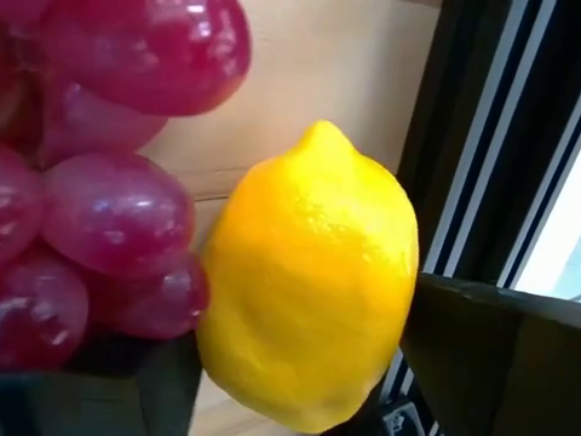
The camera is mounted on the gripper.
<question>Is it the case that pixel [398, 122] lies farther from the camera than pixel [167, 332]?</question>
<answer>yes</answer>
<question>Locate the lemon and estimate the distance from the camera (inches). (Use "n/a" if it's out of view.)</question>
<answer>[310, 279], 3 inches</answer>
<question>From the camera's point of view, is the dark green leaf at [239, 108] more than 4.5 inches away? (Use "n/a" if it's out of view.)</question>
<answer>n/a</answer>
